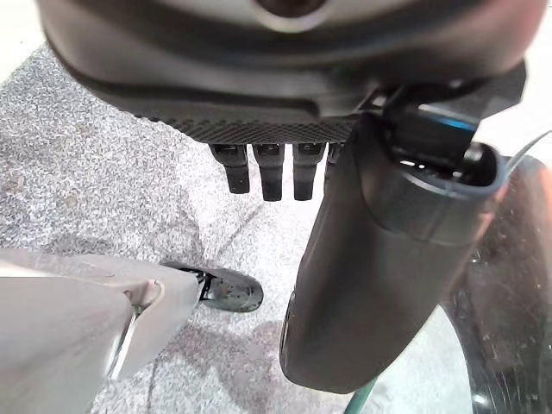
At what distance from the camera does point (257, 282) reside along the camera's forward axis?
48.5cm

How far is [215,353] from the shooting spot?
0.447 meters

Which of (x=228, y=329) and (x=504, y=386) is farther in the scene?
(x=228, y=329)

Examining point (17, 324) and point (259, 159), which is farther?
point (259, 159)

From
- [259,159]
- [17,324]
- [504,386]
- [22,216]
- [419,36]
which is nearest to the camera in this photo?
[419,36]

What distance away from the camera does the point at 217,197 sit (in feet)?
1.645

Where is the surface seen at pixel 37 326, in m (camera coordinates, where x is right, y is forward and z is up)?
(-0.095, 0.098, -0.041)

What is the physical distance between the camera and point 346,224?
0.058 meters

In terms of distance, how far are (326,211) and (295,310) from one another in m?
0.036

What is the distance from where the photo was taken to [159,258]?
450 mm

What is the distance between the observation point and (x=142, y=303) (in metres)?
0.180

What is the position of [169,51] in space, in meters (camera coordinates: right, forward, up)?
(-0.020, 0.044, 0.028)

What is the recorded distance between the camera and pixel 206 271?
441 mm

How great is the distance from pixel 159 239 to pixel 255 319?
0.730ft

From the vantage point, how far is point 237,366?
0.453 m

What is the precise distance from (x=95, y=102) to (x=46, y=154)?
123 millimetres

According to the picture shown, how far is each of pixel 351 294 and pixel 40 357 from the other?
0.365 feet

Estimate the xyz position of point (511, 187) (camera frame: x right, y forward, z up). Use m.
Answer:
(0.226, 0.264, 0.031)

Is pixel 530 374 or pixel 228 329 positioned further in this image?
pixel 228 329

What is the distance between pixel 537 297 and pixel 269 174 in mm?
268

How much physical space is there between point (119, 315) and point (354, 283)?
14.7 cm

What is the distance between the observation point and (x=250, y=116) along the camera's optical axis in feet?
0.200

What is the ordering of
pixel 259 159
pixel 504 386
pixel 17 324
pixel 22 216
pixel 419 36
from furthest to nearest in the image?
pixel 22 216, pixel 504 386, pixel 259 159, pixel 17 324, pixel 419 36
